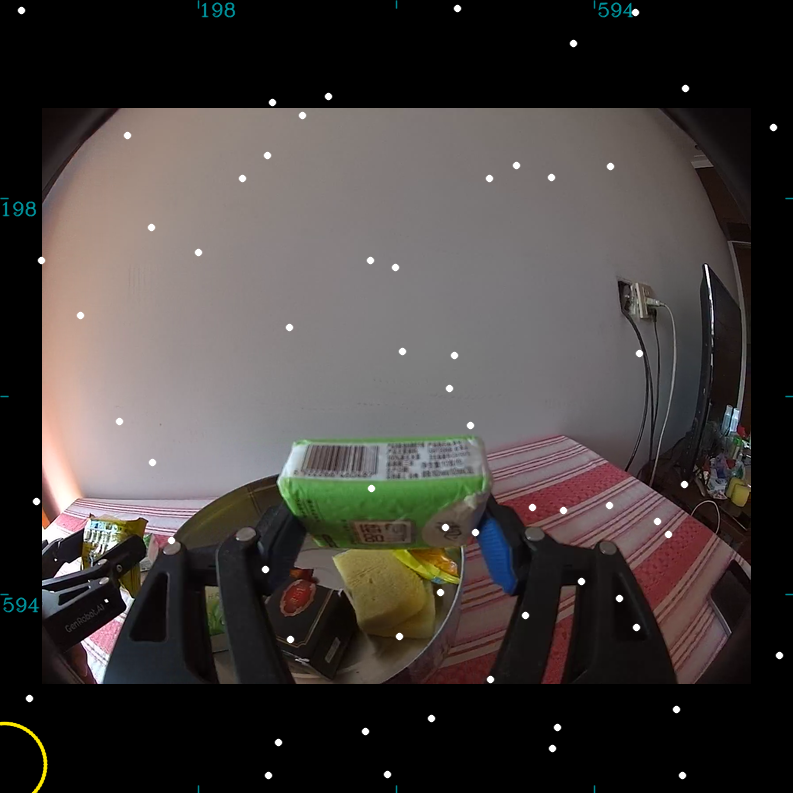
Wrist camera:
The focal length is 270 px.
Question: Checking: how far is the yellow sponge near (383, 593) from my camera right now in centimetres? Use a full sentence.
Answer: From the lens, the yellow sponge near (383, 593) is about 14.9 centimetres away.

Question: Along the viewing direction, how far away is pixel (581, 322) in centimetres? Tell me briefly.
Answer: Pixel (581, 322) has a depth from the camera of 38.5 centimetres.

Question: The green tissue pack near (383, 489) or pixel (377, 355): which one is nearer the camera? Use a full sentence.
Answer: For the green tissue pack near (383, 489) versus pixel (377, 355), closer to the camera is the green tissue pack near (383, 489).

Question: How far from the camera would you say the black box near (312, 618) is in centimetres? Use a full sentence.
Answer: The black box near (312, 618) lies at roughly 12.7 centimetres from the camera.

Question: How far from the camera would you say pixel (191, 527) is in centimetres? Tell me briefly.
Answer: Pixel (191, 527) appears at a camera distance of 20.4 centimetres.

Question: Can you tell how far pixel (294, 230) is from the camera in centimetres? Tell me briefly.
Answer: The depth at pixel (294, 230) is 29.4 centimetres.

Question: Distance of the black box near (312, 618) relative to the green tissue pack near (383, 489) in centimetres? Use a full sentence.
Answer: Measured point to point, the green tissue pack near (383, 489) and the black box near (312, 618) are 12.5 centimetres apart.

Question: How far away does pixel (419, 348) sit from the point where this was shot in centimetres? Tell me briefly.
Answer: Pixel (419, 348) lies at roughly 36.3 centimetres from the camera.

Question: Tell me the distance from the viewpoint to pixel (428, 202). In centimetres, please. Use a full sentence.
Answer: From where the picture was taken, pixel (428, 202) is about 30.5 centimetres away.

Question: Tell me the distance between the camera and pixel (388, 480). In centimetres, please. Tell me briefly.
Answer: Along the camera's viewing axis, pixel (388, 480) is 8.0 centimetres out.

